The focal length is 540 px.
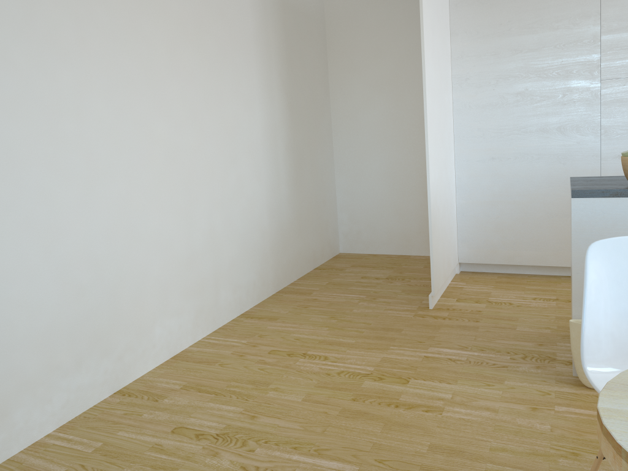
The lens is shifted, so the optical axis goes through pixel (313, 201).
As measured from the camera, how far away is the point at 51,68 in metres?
2.57

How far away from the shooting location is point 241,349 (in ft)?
11.1

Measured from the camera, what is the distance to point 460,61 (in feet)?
14.7

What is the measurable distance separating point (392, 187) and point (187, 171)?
257cm

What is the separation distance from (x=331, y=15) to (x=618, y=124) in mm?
2862

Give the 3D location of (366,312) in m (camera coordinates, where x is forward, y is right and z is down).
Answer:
(3.91, 0.38, 0.80)

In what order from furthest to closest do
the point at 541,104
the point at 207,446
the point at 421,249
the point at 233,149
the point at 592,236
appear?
1. the point at 421,249
2. the point at 541,104
3. the point at 233,149
4. the point at 592,236
5. the point at 207,446

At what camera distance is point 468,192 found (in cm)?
460

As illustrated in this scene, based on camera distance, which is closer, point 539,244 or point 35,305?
point 35,305

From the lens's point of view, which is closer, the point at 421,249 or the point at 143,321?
the point at 143,321

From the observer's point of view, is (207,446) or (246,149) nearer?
(207,446)

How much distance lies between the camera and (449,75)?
442cm

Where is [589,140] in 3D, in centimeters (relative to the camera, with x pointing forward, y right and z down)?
(417, 211, -46)

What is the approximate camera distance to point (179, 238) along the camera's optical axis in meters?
3.41

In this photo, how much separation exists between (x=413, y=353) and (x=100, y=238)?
1854 mm

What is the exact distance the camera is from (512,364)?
292 cm

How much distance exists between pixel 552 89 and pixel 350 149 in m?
2.07

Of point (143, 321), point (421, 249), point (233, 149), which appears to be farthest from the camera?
point (421, 249)

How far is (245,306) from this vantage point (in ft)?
13.5

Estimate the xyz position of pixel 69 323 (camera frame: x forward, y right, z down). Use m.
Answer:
(2.65, -1.19, 0.60)

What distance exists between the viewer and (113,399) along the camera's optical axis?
2836 millimetres

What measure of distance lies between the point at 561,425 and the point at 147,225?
7.67ft

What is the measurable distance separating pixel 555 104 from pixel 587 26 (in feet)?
1.98
